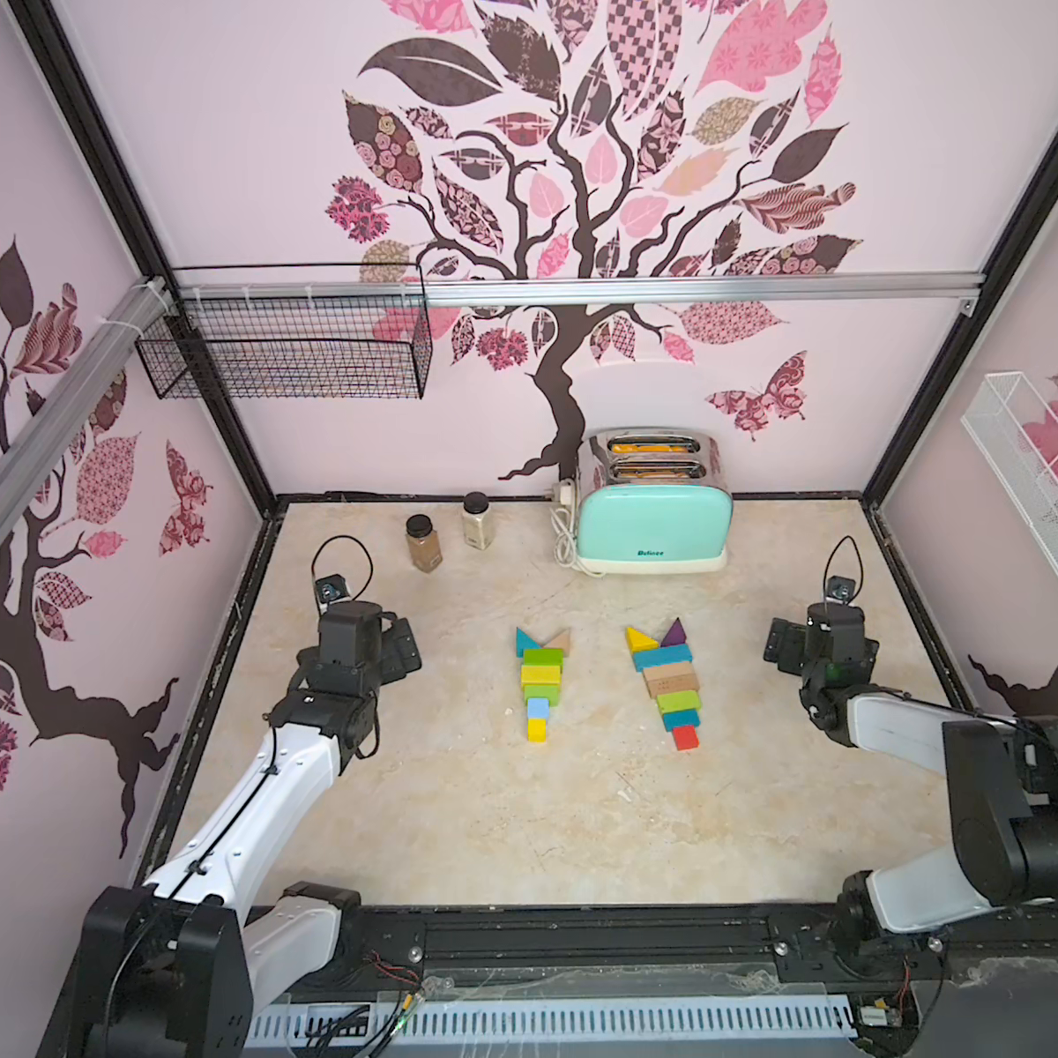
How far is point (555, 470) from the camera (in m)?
1.238
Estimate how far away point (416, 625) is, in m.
1.068
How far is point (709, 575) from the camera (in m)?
1.112
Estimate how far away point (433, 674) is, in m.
1.018
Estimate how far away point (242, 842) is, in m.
0.465
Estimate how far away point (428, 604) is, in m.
1.097
